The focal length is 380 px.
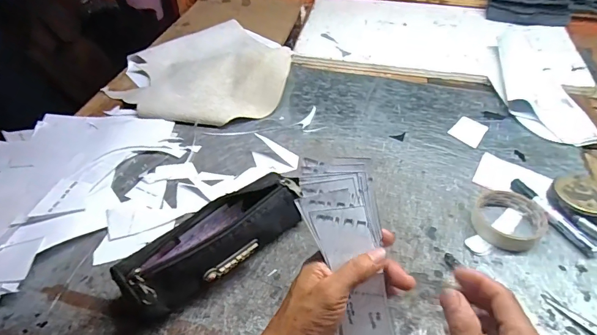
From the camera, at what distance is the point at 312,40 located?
86.6cm

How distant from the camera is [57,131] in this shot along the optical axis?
2.043 ft

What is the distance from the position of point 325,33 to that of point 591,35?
683 mm

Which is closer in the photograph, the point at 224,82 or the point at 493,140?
the point at 493,140

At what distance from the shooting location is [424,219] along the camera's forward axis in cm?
51.3

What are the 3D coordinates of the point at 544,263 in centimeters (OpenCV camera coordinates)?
(29.7, 11.6, 46.4)

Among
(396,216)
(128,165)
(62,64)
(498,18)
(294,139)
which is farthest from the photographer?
(62,64)

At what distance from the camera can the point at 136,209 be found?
508mm

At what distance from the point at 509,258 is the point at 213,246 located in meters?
0.353

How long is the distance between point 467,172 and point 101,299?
0.518m

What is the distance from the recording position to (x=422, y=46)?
2.795 feet

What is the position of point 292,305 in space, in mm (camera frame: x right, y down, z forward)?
(-5, 112, 310)

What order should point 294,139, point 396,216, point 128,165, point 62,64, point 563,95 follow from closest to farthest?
point 396,216
point 128,165
point 294,139
point 563,95
point 62,64

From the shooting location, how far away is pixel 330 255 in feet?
1.088

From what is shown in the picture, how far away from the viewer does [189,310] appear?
16.30 inches

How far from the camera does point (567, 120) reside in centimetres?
65.9

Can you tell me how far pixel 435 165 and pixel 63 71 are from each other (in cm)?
149.1

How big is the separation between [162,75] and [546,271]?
706mm

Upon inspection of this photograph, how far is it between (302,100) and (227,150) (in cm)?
19.1

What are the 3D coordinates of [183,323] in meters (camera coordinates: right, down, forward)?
(-0.121, 0.164, 0.402)

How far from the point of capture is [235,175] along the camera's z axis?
1.848ft

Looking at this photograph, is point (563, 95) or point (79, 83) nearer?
point (563, 95)
